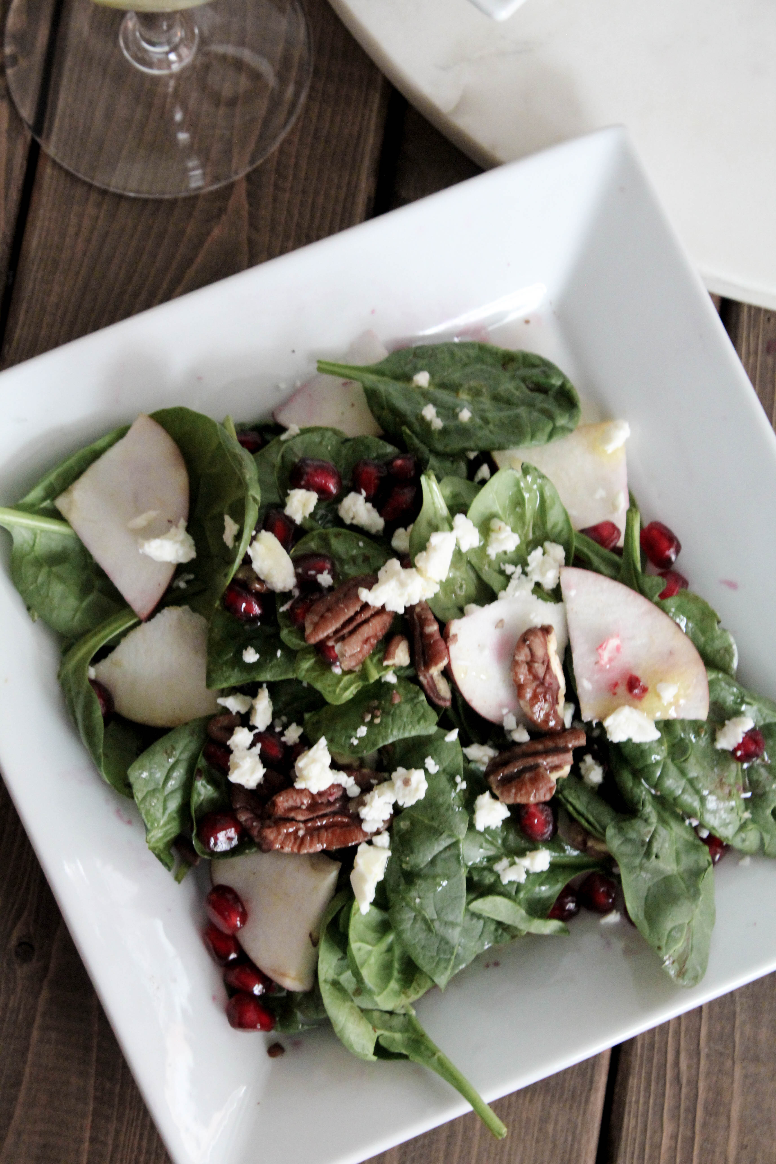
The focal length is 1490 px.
Give me the depth of the crumbled feta cheese at (398, 588). (in centimeters) Digits only. -> 35.9
What's the distance between the crumbled feta cheese at (398, 588) and the spinach leaf at (471, 386) (centimeters)? Digits only. -> 6.8
What is the true 3D distance from the pecan half at (533, 767) to the apple slice at (130, 509) (centimeters)? Digits only. -> 12.1
Depth reading at point (406, 87) (centimeters)? Digits only. -> 43.7
Let me know the depth of the spinach leaf at (471, 386). (in centimeters) Digits only. -> 39.6
camera to the pecan half at (533, 767) distance pls
(in centimeters) Digits only. -> 37.0
I'd like the distance from the camera to the apple slice at (130, 509). (in centimeters) Digits only. -> 38.1
